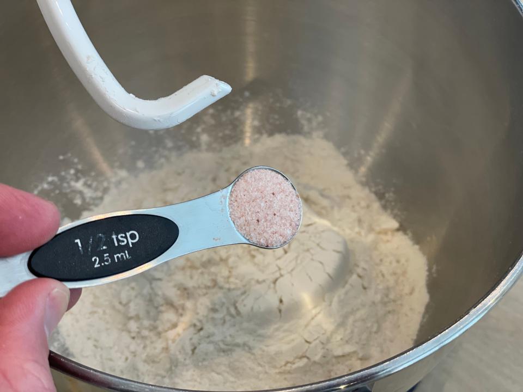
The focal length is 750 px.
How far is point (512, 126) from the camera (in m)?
0.235
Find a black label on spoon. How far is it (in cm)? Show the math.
Pixel: (103, 247)
Endpoints: (28, 265), (178, 230)
Size in pixels = √((178 − 28)² + (265 − 230)²) = 154 px
Physical size ≈ 4.2 cm
Depth = focal length × physical size / size in pixels = 750 × 4.2 / 154 = 20.5 cm
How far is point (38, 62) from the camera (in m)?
0.270
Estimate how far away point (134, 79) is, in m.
0.298
